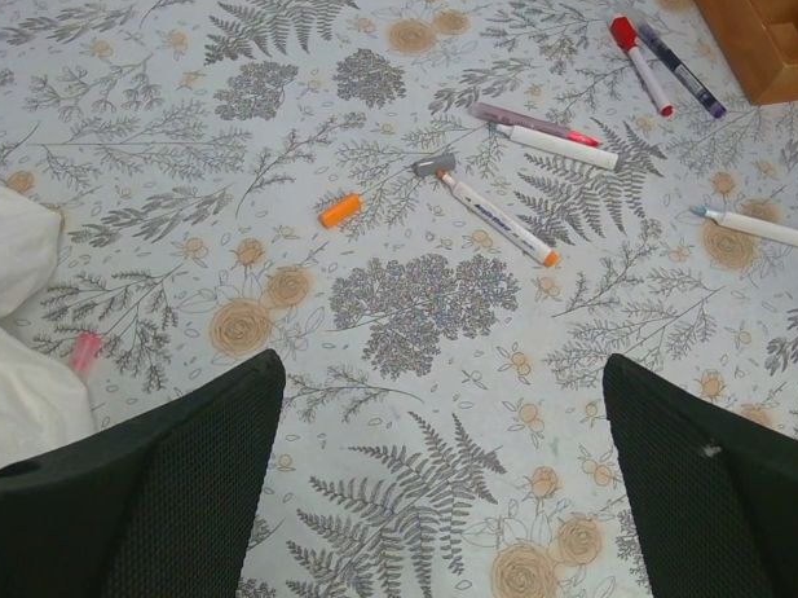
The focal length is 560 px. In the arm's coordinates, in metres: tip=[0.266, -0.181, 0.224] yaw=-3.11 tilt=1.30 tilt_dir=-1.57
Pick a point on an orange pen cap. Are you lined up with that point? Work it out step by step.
Orange pen cap: at (347, 206)
Where the gripper would land if it went straight down: (416, 465)
Offset right in the picture ≈ -0.055 m
Offset up in the picture ≈ 0.177 m
Picture right, in the arm's axes = (cos(yaw), sin(yaw)) = (cos(-3.11), sin(-3.11)) = (-1.000, -0.032)
Picture up, in the arm's axes = (-sin(yaw), cos(yaw)) = (0.032, -1.000)
Move = offset right × picture right + offset up × picture up = -0.055 × (-1.000, -0.032) + 0.177 × (0.032, -1.000) = (0.061, -0.175) m
New position = tip + move = (0.266, -0.181) + (0.061, -0.175) = (0.327, -0.356) m
Distance to move = √(0.061² + (-0.175)²) = 0.185 m
Lined up (within 0.02 m)? 0.185 ≥ 0.02, so no
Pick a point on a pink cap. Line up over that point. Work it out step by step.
Pink cap: at (87, 344)
Where the gripper would land if it went straight down: (416, 465)
Offset right in the picture ≈ -0.212 m
Offset up in the picture ≈ 0.069 m
Picture right, in the arm's axes = (cos(yaw), sin(yaw)) = (cos(-3.11), sin(-3.11)) = (-1.000, -0.032)
Picture up, in the arm's axes = (-sin(yaw), cos(yaw)) = (0.032, -1.000)
Move = offset right × picture right + offset up × picture up = -0.212 × (-1.000, -0.032) + 0.069 × (0.032, -1.000) = (0.214, -0.062) m
New position = tip + move = (0.266, -0.181) + (0.214, -0.062) = (0.480, -0.243) m
Distance to move = √(0.214² + (-0.062)²) = 0.223 m
Lined up to begin with (within 0.02 m)? 0.223 ≥ 0.02, so no
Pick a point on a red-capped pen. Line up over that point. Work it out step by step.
Red-capped pen: at (484, 111)
Where the gripper would land if it went straight down: (416, 465)
Offset right in the picture ≈ 0.046 m
Offset up in the picture ≈ 0.273 m
Picture right, in the arm's axes = (cos(yaw), sin(yaw)) = (cos(-3.11), sin(-3.11)) = (-1.000, -0.032)
Picture up, in the arm's axes = (-sin(yaw), cos(yaw)) = (0.032, -1.000)
Move = offset right × picture right + offset up × picture up = 0.046 × (-1.000, -0.032) + 0.273 × (0.032, -1.000) = (-0.037, -0.274) m
New position = tip + move = (0.266, -0.181) + (-0.037, -0.274) = (0.229, -0.455) m
Distance to move = √((-0.037)² + (-0.274)²) = 0.276 m
Lined up to begin with (within 0.02 m)? 0.276 ≥ 0.02, so no
